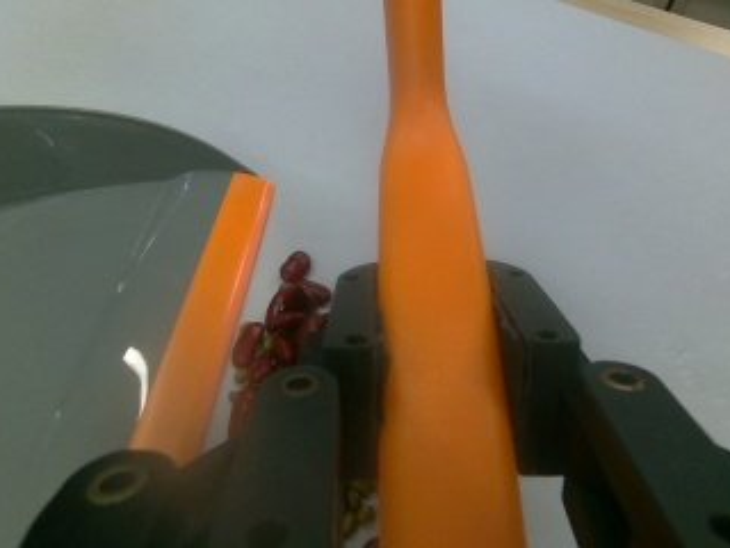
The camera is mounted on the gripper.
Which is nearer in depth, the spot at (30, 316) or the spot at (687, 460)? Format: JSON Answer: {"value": "spot at (687, 460)"}
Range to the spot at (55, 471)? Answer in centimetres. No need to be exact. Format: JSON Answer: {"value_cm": 13}
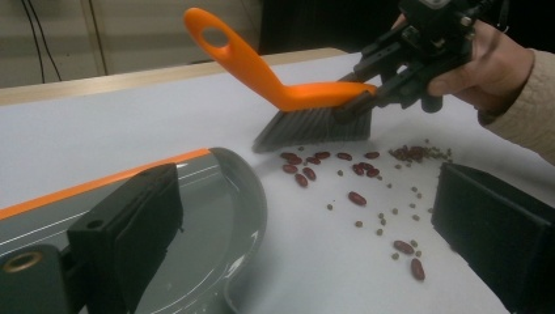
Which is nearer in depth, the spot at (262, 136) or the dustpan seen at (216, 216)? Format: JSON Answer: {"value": "dustpan seen at (216, 216)"}
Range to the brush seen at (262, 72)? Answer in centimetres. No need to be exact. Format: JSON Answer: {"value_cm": 22}
